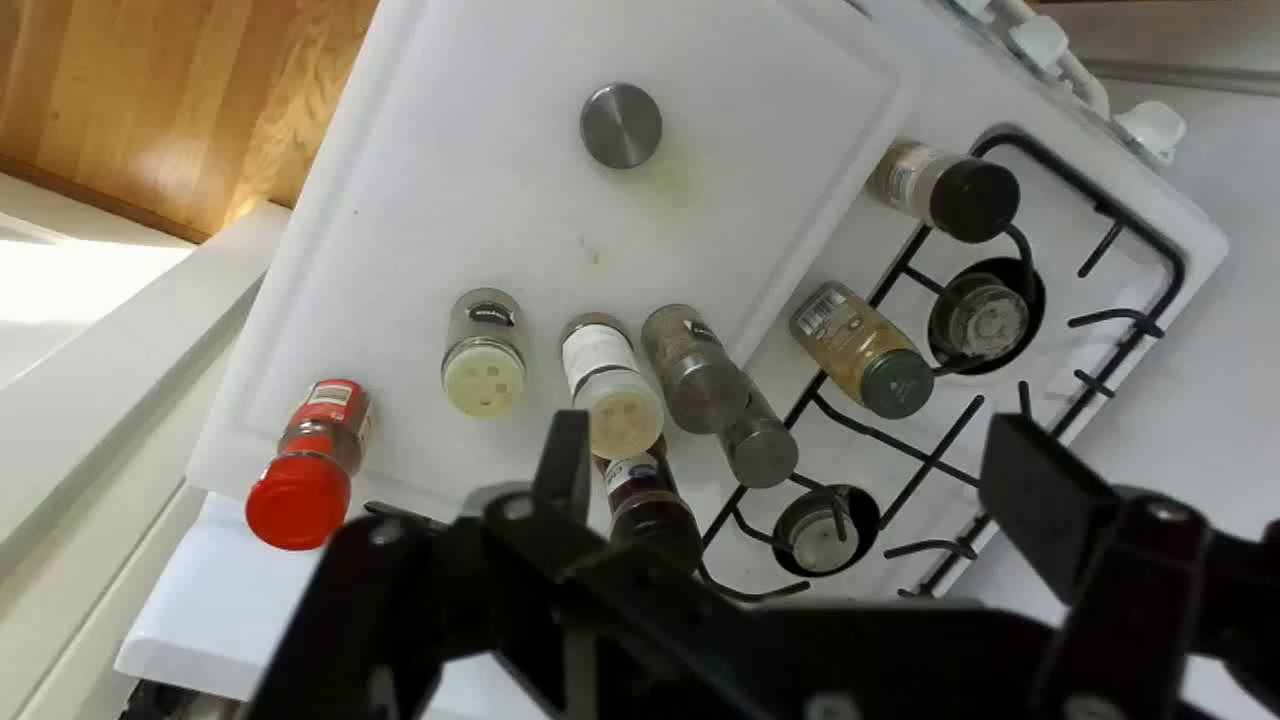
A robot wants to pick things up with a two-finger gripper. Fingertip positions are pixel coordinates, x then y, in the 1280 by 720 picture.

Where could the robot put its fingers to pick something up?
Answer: [[239, 462], [370, 499]]

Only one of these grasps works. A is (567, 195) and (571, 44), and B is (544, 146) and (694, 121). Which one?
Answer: B

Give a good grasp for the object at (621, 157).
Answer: [[578, 169], [659, 78]]

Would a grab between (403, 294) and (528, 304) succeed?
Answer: No

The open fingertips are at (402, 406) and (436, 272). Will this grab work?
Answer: No

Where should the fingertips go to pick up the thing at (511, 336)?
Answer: [[424, 356], [543, 360]]

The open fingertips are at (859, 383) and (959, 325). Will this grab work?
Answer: No

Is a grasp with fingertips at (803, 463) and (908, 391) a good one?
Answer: No

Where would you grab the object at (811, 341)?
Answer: [[827, 396], [920, 327]]

